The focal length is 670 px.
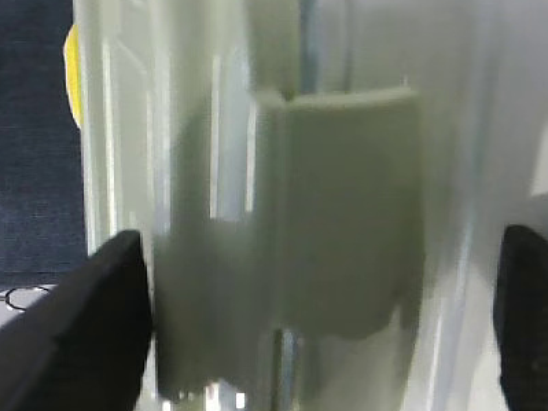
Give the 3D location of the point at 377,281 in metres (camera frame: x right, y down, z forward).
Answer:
(0.015, 0.011, 0.101)

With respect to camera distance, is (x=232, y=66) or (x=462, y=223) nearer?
(x=232, y=66)

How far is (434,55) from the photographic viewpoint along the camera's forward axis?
0.14 meters

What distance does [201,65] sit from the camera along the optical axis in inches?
3.60

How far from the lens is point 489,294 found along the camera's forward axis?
13.5cm

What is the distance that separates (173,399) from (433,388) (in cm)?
6.6

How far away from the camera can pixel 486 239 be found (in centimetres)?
13.3

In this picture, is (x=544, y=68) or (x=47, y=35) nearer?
(x=544, y=68)

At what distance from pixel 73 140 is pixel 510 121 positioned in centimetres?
32.6

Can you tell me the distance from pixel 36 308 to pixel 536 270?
7.2cm

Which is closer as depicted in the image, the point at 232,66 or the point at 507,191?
the point at 232,66

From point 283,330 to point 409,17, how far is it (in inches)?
3.02

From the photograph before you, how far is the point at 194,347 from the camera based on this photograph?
111 mm

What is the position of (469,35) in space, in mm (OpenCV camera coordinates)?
(38, -33, 125)

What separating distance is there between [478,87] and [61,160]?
0.32 meters

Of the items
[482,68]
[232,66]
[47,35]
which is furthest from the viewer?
[47,35]

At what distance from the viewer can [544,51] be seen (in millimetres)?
110

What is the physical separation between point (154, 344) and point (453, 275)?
0.06m

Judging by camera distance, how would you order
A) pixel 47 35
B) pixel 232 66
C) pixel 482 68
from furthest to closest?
pixel 47 35 → pixel 482 68 → pixel 232 66

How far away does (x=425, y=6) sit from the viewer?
13.6 centimetres

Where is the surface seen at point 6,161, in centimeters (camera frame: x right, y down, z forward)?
(-14.9, -2.5, 39.1)

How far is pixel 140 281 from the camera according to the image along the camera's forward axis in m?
0.12

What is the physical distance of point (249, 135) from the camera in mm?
89
